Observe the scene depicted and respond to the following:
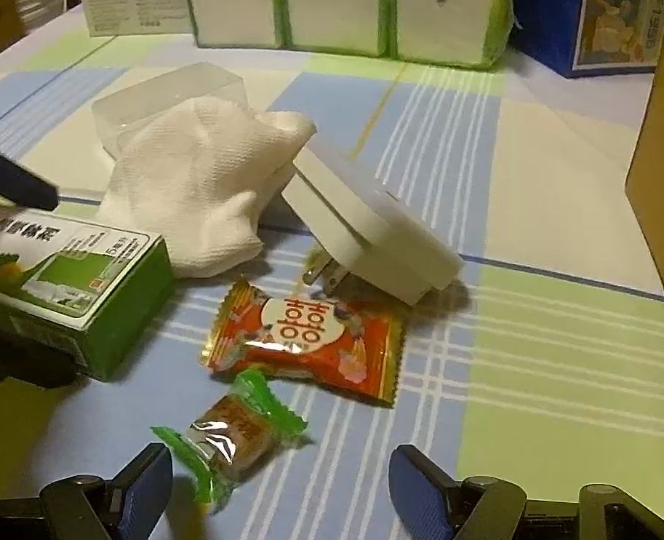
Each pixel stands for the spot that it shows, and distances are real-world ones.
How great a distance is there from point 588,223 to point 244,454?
8.12 inches

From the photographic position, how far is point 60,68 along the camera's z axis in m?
0.431

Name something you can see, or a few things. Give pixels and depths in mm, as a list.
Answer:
- table (535,375): 196 mm
- green candy (233,435): 163 mm

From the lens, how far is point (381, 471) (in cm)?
16.8

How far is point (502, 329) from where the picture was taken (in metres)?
0.213

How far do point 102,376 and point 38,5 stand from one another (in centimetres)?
143.0

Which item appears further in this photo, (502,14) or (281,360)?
(502,14)

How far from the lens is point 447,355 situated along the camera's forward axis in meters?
0.203

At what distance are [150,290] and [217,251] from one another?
3.3 cm

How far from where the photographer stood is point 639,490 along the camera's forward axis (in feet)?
0.519

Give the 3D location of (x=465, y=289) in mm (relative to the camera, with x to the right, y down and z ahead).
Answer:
(57, 8, 229)

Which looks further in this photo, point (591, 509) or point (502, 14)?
point (502, 14)

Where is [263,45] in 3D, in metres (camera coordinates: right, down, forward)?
(-0.052, -0.186, 0.422)

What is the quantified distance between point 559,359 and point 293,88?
259 millimetres

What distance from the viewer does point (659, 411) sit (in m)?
0.182

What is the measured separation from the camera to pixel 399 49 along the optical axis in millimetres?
399

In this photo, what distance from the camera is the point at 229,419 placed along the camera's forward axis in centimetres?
16.5

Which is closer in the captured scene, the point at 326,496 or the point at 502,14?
the point at 326,496
